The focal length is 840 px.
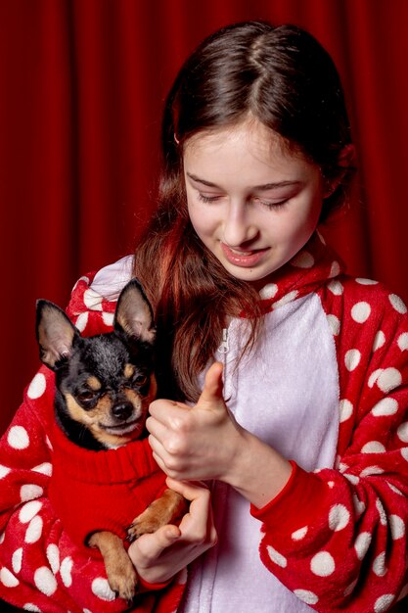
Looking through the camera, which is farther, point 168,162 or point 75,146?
point 75,146

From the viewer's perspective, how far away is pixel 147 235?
127 cm

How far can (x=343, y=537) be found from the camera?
1.02m

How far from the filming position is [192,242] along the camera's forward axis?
1.23m

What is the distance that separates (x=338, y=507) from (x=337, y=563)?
0.22 feet

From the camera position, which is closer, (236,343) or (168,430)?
(168,430)

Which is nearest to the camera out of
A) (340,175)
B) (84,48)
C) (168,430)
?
(168,430)

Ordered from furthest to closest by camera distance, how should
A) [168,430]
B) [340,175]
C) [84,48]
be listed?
[84,48]
[340,175]
[168,430]

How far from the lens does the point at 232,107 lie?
40.6 inches

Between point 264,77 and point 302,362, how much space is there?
1.29ft

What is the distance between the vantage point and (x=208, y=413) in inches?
37.9

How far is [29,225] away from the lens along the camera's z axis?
1823mm

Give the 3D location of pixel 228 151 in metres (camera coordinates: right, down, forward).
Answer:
(0.03, -0.19, 1.01)

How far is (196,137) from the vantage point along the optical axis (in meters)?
1.05

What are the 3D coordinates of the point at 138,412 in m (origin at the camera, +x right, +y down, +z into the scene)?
(-0.08, 0.13, 1.04)

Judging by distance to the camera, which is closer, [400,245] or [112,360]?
[112,360]

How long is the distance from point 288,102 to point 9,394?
3.54 feet

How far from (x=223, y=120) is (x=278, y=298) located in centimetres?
28

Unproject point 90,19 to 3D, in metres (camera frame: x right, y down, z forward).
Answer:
(-0.24, -0.61, 1.79)

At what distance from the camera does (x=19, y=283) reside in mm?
1833

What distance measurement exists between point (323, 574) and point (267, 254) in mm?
405

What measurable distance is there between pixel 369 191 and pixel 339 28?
0.36m

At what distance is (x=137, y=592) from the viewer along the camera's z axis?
1.02m
